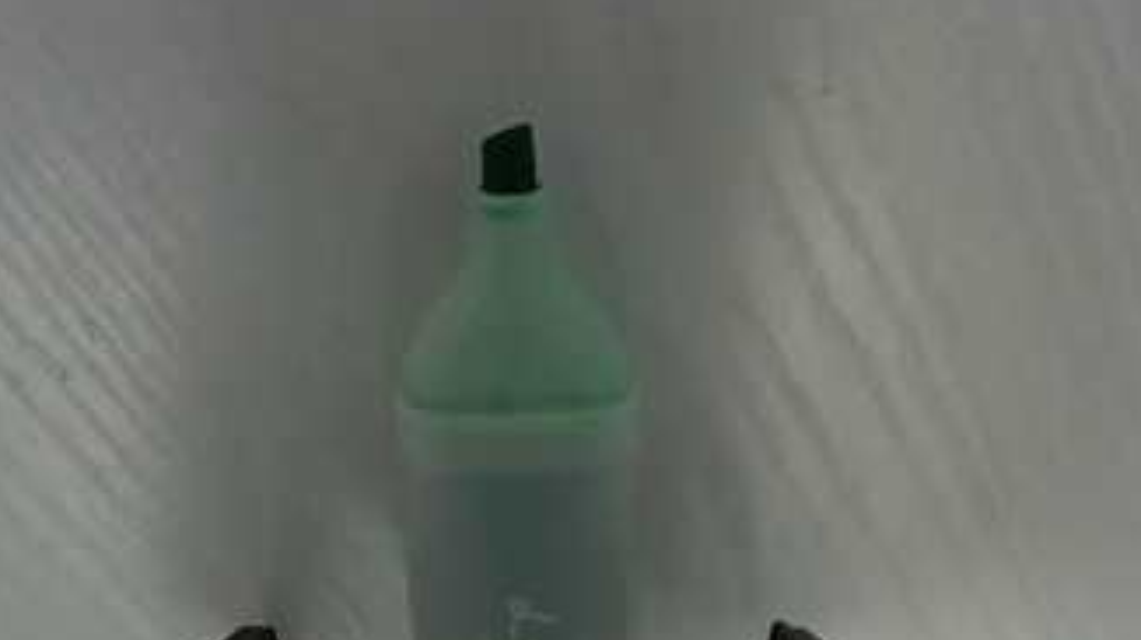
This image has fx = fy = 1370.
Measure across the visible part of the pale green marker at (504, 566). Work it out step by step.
True size ≈ 2.4 cm
Edges: (411, 566), (631, 566)
Size in pixels = 631 − 411 = 220 px
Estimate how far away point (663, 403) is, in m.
0.14
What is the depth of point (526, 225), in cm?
12.9
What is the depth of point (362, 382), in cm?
14.2
